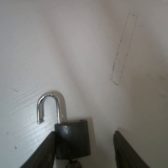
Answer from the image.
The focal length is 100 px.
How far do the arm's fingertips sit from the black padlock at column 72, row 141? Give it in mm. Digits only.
13
